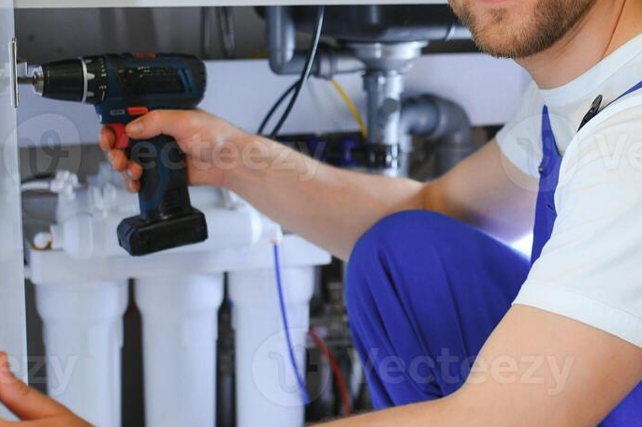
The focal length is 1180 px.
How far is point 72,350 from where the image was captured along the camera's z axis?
154 centimetres

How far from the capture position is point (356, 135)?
1.79m

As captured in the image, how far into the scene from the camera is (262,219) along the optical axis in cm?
154

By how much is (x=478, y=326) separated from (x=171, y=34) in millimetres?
788

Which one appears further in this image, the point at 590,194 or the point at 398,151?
the point at 398,151

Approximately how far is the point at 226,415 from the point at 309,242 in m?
0.37

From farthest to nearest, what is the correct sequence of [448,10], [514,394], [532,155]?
[448,10], [532,155], [514,394]

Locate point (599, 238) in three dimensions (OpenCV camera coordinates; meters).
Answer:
(0.19, 0.02, 0.80)

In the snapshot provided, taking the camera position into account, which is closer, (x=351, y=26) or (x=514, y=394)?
(x=514, y=394)

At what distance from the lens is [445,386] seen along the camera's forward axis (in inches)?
48.6

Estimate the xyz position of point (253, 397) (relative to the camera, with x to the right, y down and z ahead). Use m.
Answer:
(-0.09, 0.25, 1.62)

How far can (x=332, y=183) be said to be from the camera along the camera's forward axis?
4.57ft

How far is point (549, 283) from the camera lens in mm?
799

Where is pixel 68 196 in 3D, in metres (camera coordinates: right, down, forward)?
(-0.33, -0.02, 1.54)

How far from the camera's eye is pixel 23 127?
1671mm

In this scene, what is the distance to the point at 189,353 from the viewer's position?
1587 millimetres

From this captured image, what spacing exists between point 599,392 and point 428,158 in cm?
110

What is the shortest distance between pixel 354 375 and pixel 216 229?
15.7 inches

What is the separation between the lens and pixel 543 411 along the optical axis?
2.56 ft

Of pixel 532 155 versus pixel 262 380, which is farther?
pixel 262 380

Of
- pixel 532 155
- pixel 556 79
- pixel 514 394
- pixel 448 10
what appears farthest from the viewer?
pixel 448 10

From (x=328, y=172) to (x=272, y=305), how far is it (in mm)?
278

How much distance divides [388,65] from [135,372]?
2.06 feet
